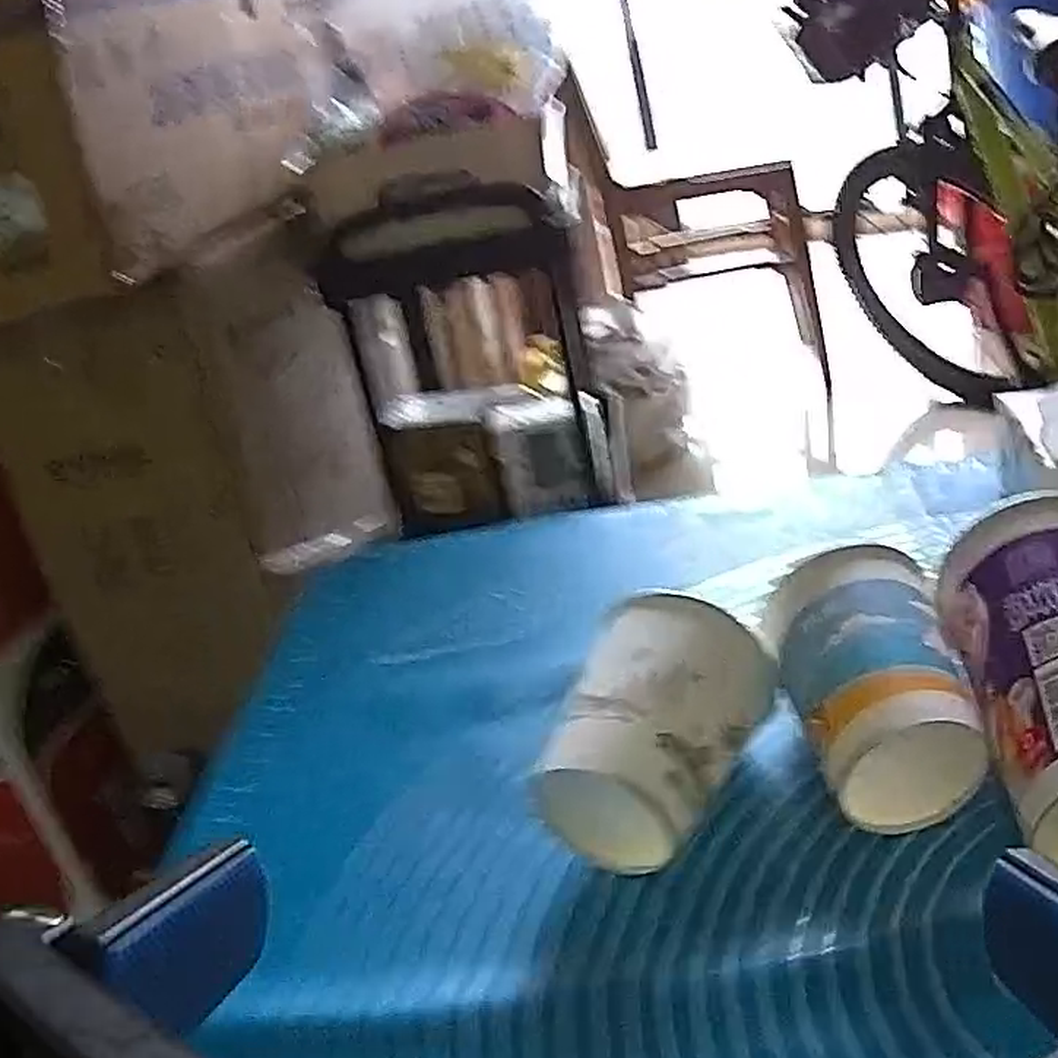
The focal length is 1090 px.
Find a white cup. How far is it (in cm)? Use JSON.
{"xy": [675, 684], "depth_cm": 34.3}
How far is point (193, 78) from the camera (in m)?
0.704
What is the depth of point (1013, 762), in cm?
29.7
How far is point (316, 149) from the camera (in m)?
0.763
